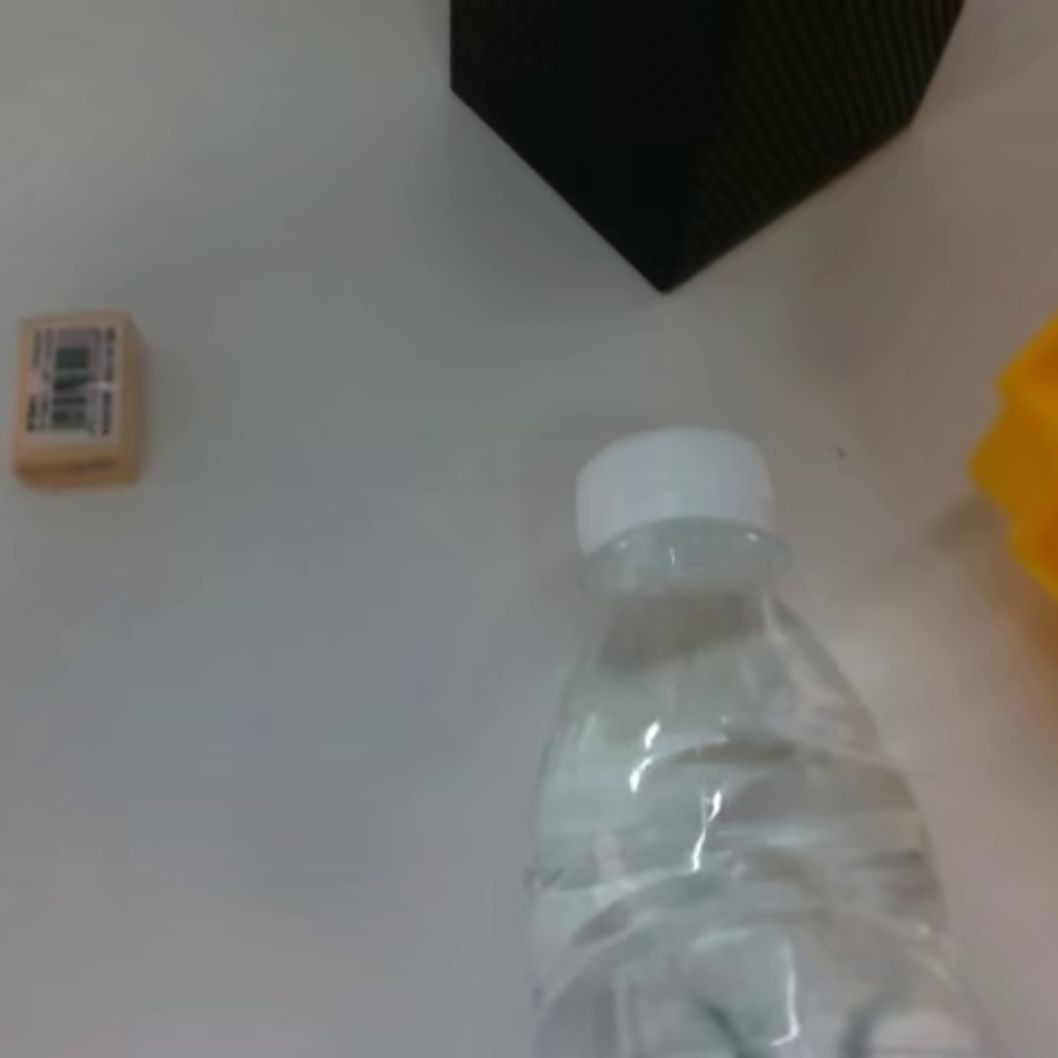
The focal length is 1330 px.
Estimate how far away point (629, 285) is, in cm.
27.2
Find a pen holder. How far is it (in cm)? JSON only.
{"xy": [702, 100], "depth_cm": 22.6}
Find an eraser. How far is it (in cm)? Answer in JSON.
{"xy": [73, 395], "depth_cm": 25.0}
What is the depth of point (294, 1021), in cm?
21.5
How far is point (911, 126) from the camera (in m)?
0.286
